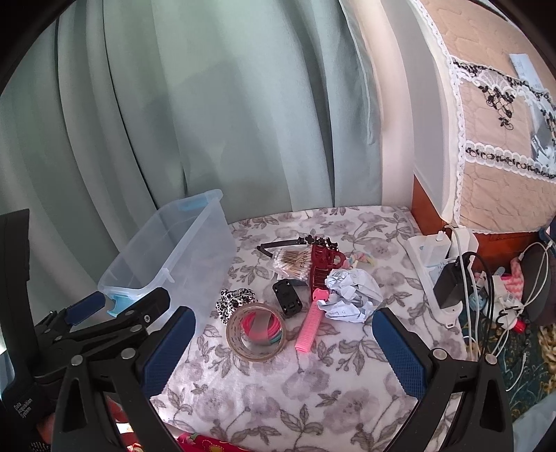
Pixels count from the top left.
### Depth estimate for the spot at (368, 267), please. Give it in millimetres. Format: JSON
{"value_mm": 393}

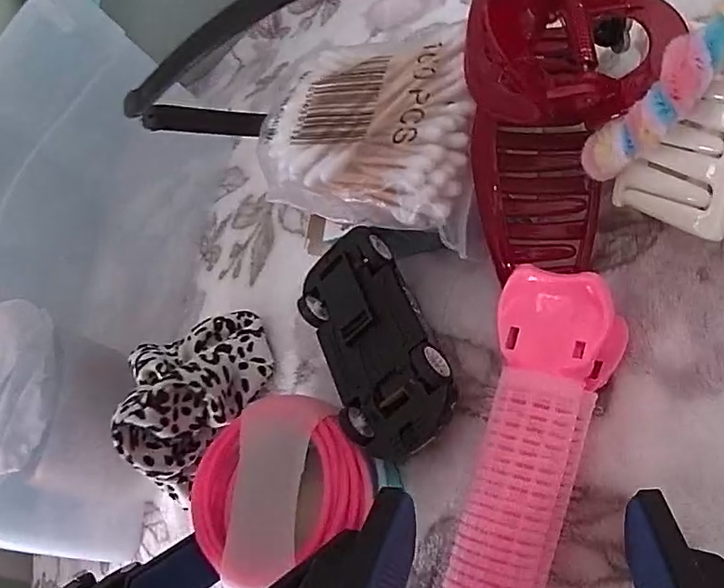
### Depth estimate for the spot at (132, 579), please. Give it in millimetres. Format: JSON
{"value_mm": 163}

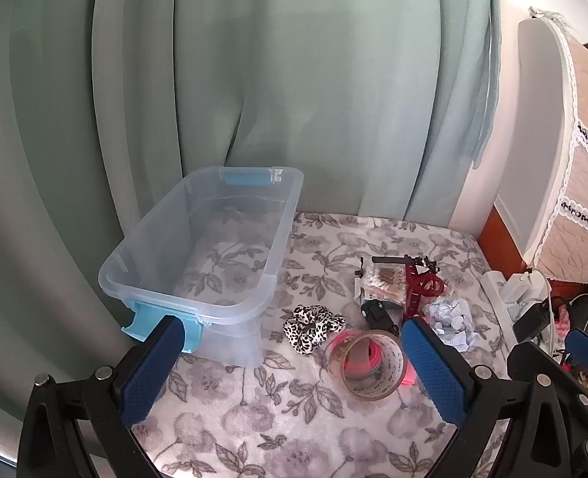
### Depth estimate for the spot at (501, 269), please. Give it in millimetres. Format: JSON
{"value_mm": 411}

